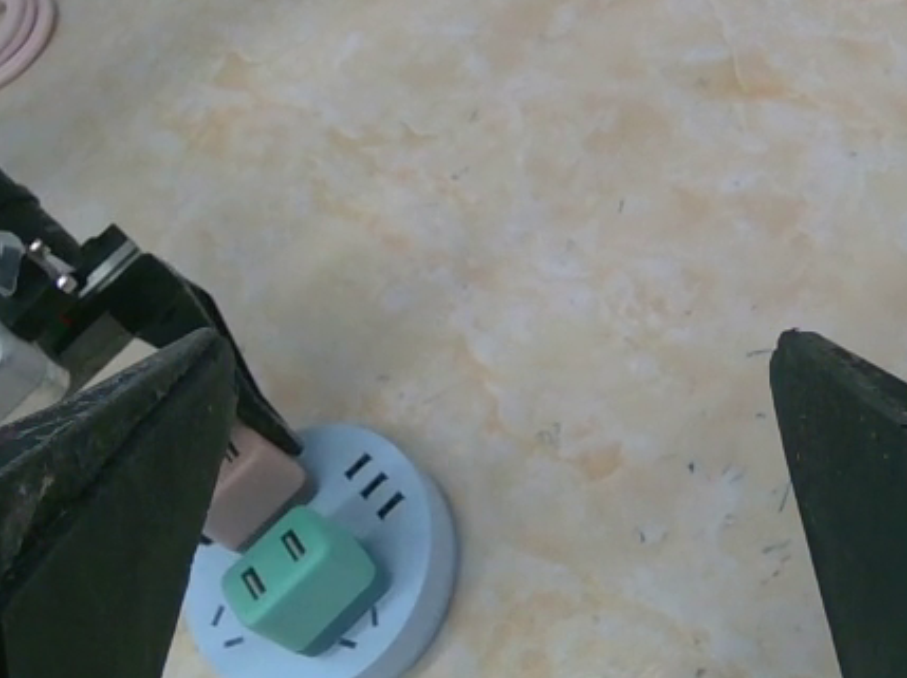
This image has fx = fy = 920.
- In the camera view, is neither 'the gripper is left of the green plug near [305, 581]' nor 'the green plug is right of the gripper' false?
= no
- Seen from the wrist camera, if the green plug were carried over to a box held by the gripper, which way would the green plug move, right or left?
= right
